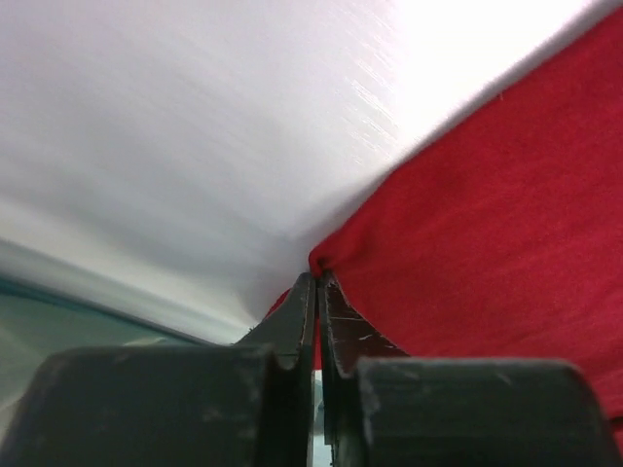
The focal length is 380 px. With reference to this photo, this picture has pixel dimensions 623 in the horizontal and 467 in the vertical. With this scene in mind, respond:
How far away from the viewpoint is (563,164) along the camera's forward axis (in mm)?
110

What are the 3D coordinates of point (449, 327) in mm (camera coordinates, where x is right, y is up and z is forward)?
(60, -42, 171)

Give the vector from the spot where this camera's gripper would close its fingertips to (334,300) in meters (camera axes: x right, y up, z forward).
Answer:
(0.004, 0.000, -0.038)

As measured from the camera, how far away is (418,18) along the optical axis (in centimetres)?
8.3

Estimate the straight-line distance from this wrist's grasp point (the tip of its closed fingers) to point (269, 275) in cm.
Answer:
2.0

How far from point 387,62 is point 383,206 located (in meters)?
0.046

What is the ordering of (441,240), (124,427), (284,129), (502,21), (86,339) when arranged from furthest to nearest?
(86,339), (441,240), (284,129), (502,21), (124,427)

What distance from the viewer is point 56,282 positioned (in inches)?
6.13

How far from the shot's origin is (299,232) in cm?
13.2

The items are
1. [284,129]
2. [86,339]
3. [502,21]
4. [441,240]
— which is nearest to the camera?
[502,21]

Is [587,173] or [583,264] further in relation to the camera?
[583,264]

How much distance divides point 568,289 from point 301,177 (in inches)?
4.64

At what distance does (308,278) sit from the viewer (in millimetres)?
135

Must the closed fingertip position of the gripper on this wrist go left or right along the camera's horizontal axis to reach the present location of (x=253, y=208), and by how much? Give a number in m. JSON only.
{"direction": "left", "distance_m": 0.021}

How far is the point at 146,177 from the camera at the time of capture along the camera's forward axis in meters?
0.116

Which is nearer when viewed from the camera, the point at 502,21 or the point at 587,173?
the point at 502,21

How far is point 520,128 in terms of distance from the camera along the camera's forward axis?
10.2 cm

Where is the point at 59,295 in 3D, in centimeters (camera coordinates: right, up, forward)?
(-11.0, -2.6, 16.2)

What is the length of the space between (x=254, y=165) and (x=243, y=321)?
0.288ft

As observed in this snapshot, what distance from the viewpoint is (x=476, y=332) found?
17.4 centimetres

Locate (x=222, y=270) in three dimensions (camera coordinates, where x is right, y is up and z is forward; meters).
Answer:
(-0.037, -0.014, 0.148)

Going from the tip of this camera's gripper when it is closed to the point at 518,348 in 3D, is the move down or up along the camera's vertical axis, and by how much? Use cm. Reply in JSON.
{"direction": "down", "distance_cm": 3.7}

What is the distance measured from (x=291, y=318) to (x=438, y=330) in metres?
0.102

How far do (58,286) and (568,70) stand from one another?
0.192 m

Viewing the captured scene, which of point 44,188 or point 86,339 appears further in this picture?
point 86,339

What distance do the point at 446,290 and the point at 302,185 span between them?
7.7cm

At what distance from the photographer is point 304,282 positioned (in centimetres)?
12.9
